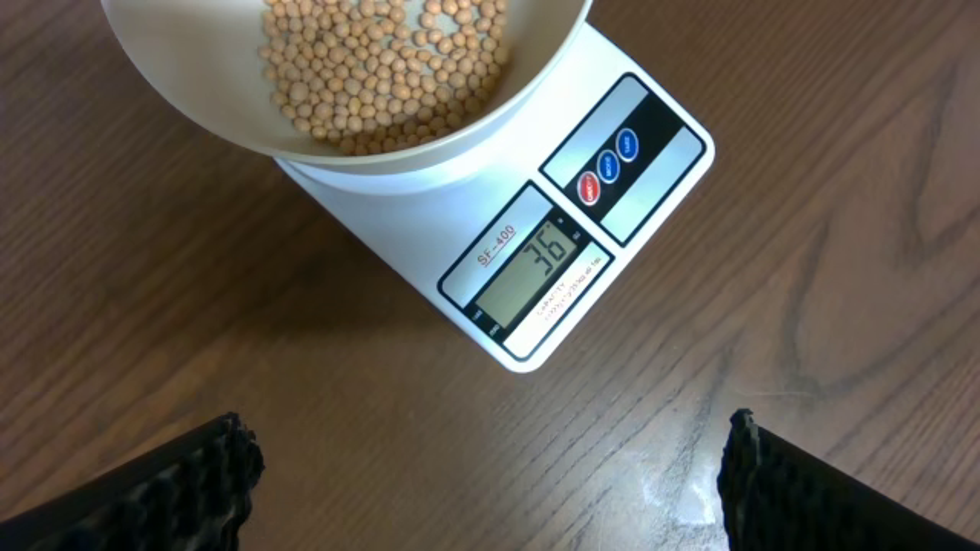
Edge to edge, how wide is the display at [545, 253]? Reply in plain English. To fit around the display at [545, 253], the fingers should spread 1.9 centimeters.
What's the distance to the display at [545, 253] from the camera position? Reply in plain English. In camera coordinates, the display at [545, 253] has a depth of 23.8 centimeters.
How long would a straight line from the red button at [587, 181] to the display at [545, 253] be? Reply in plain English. The segment joining the red button at [587, 181] and the display at [545, 253] has a length of 4.1 centimeters.
